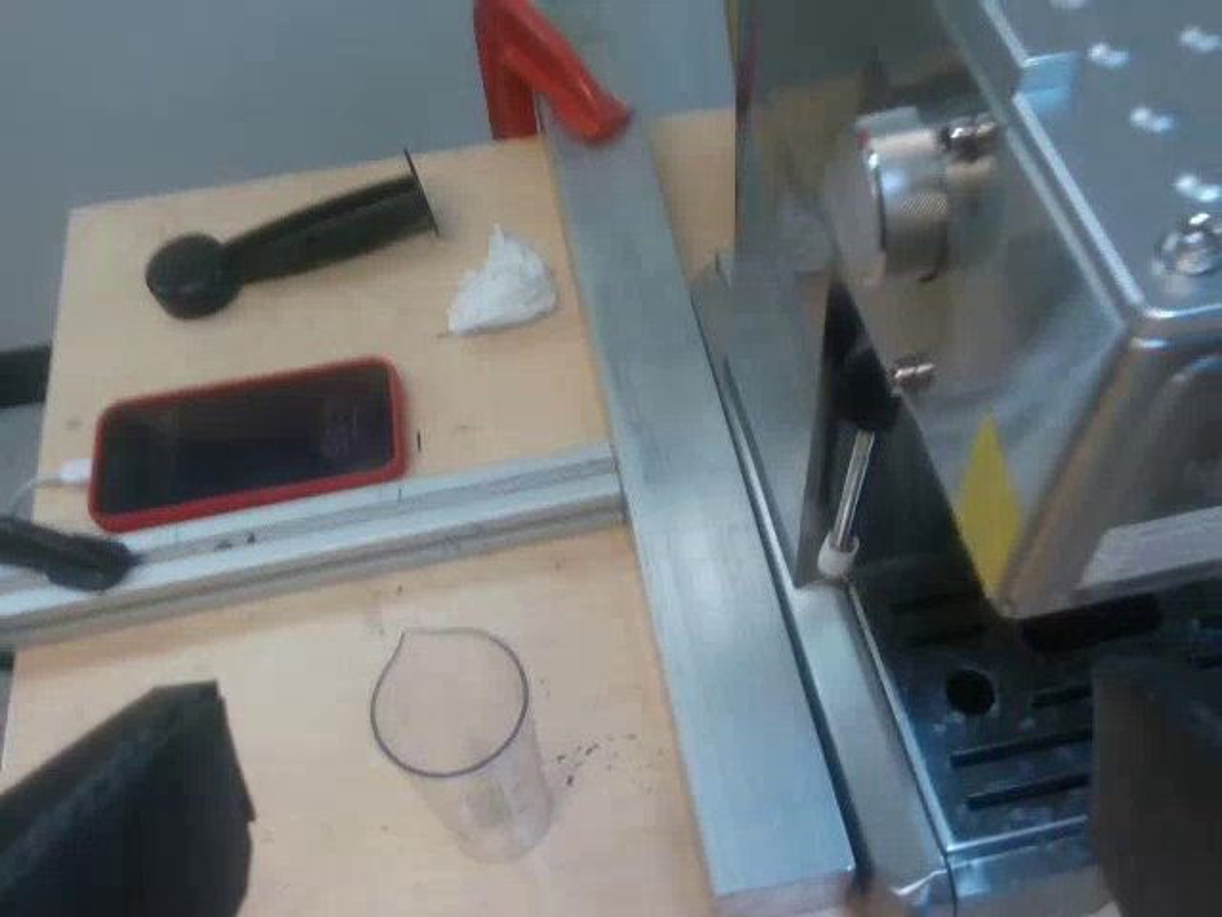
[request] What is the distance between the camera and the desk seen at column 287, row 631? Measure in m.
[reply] The camera is 0.526 m from the desk seen at column 287, row 631.
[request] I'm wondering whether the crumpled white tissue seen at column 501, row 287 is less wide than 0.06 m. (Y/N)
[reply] Y
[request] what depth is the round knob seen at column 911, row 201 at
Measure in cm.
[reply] 25.0 cm, roughly.
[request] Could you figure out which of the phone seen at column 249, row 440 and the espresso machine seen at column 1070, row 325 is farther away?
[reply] The phone sits farther back.
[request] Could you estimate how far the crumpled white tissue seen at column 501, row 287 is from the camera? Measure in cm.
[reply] I'd say 60.1 cm.
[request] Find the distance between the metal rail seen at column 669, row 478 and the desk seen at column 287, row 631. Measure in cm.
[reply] About 18.7 cm.
